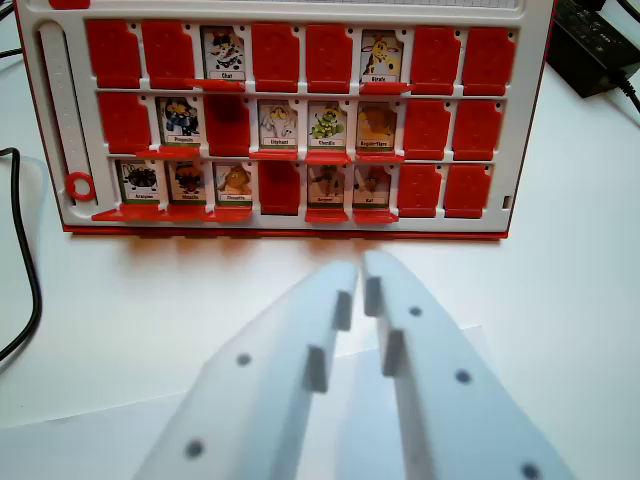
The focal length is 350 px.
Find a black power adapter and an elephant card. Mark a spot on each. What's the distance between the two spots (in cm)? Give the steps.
Black power adapter: at (592, 42), depth ≈ 29.7 cm
Elephant card: at (279, 125), depth ≈ 22.3 cm
Gap across the image ≈ 27.8 cm
Depth gap = 29.7 - 22.3 = 7.4 cm
Distance = sqrt(gap across the image^2 + depth gap^2) = sqrt(27.8^2 + 7.4^2) = 28.8 cm
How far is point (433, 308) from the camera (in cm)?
8.1
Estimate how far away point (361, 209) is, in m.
0.241
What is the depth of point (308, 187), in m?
0.236
